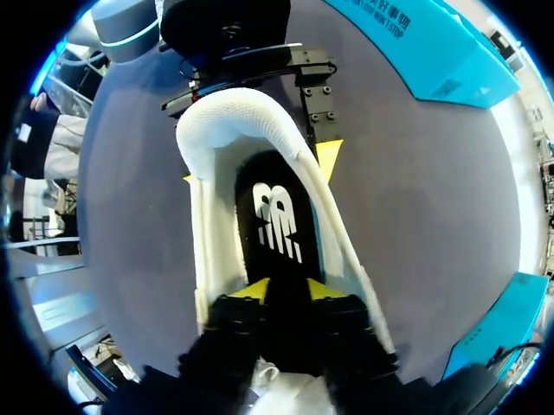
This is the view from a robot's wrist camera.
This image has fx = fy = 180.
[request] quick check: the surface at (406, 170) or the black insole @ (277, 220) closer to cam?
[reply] The black insole @ (277, 220).
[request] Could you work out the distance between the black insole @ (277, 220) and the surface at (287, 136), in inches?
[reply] 2.6 in.
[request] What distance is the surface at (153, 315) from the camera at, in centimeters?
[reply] 16.5 cm.
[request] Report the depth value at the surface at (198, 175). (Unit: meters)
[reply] 0.075 m.
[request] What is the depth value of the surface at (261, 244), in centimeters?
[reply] 12.2 cm.
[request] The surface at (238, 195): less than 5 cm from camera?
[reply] No.
